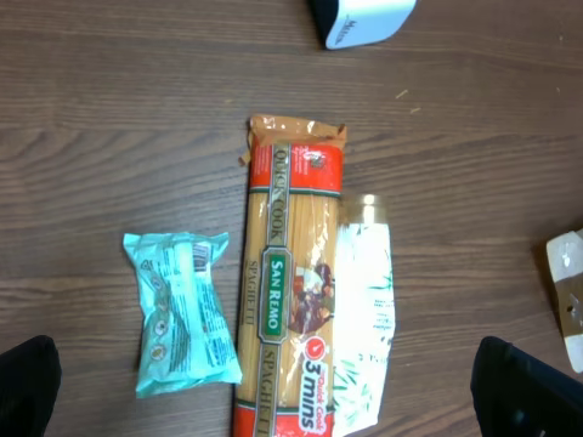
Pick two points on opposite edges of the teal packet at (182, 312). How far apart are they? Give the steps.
Physical span ≈ 12.3 cm
Edge pixels: (175, 234), (189, 387)
Span in pixels = sqrt((189 - 175)^2 + (387 - 234)^2) = 154 px
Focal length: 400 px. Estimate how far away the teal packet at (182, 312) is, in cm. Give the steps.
Distance = focal length * physical span / span in pixels = 400 * 12.3 / 154 = 31.9 cm
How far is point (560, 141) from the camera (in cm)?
48.0
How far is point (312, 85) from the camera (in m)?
0.40
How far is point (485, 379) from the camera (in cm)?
8.5
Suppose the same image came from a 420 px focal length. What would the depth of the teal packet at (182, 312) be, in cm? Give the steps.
Distance = focal length * physical span / span in pixels = 420 * 12.3 / 154 = 33.5 cm
